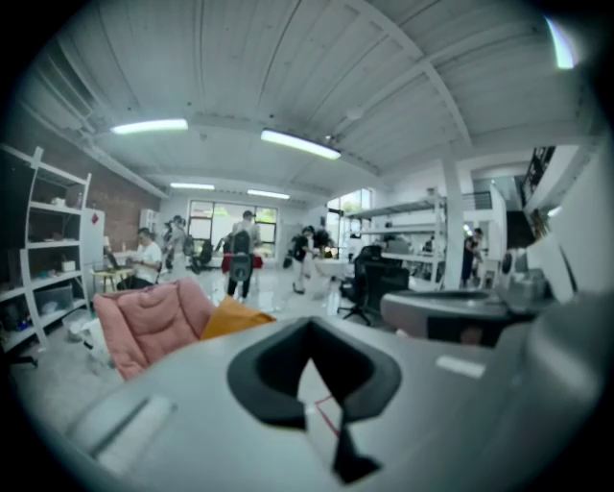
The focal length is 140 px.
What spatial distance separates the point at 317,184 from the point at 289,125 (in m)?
2.411

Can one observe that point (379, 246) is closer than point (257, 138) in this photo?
Yes

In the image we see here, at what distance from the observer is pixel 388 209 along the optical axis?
253.6 centimetres

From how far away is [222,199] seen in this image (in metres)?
4.451

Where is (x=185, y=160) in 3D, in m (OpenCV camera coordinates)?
(-2.771, -1.929, 2.377)

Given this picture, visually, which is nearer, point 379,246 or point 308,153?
point 379,246

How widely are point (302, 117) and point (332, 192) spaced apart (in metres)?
3.064

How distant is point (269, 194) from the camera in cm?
399.9

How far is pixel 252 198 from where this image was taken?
4899mm

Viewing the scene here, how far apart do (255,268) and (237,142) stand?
250.5cm

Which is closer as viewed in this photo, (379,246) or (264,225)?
(379,246)

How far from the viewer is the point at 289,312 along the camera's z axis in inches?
86.04

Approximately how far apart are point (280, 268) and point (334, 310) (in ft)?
11.304

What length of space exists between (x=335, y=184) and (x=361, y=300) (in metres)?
3.375

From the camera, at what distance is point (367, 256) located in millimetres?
1734

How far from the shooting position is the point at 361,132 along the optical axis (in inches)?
70.94

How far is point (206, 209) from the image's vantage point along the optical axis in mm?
4288

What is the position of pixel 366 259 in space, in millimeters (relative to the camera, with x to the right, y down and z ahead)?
(731, 169, 1729)

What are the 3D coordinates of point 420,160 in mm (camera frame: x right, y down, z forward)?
(2062, -1576, 2028)

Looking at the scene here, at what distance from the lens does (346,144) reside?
2.169 metres

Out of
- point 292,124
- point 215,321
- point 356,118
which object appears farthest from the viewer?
point 292,124

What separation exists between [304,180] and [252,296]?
3.223m

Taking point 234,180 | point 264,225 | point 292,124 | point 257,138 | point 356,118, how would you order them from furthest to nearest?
point 264,225 → point 234,180 → point 257,138 → point 292,124 → point 356,118
